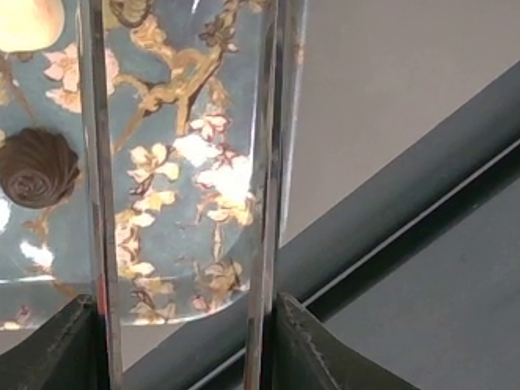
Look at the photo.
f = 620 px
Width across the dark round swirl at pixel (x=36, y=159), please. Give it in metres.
0.028m.
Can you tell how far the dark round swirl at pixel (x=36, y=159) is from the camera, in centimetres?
21.8cm.
